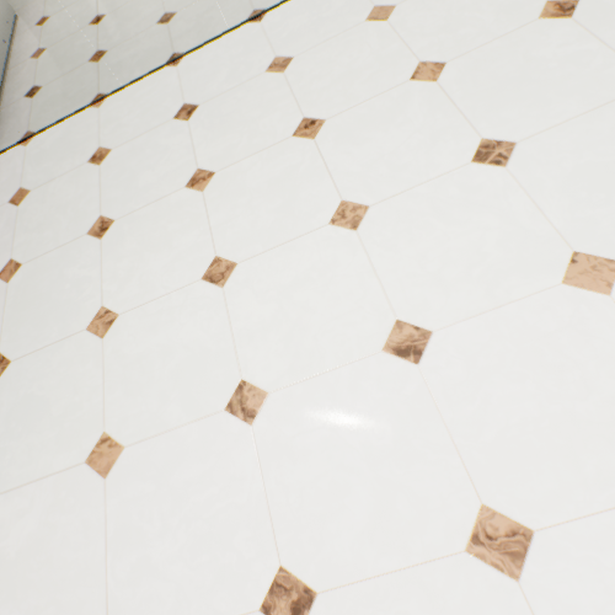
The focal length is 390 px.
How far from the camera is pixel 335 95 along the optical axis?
2479 millimetres

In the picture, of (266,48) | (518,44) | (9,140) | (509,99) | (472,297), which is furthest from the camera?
(9,140)

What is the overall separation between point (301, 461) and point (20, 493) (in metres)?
1.45

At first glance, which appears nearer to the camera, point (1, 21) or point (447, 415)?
point (447, 415)

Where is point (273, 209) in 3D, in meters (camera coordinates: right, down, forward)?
(-0.19, -0.55, 2.21)

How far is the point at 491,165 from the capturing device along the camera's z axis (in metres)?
1.93

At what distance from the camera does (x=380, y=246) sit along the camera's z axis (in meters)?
1.91

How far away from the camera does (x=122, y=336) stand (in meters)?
2.12

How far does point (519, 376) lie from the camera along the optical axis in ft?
4.91

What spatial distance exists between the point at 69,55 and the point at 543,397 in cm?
496

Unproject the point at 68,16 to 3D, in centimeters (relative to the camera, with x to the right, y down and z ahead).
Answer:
(-269, -326, 435)

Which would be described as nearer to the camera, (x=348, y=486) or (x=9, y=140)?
(x=348, y=486)

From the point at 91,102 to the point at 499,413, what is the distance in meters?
3.84

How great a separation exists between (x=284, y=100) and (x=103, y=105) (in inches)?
68.1

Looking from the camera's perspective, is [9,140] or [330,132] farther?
[9,140]

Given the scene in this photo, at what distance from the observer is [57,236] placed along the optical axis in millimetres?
2669

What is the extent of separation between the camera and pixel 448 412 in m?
1.51

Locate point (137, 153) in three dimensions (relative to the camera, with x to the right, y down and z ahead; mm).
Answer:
(-1242, -1119, 2824)

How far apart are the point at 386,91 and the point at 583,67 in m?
0.97

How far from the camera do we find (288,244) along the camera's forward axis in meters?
2.07

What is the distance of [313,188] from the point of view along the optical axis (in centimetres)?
219

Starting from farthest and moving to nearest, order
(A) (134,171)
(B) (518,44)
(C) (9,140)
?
(C) (9,140) → (A) (134,171) → (B) (518,44)

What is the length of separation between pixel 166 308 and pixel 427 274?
1.35m
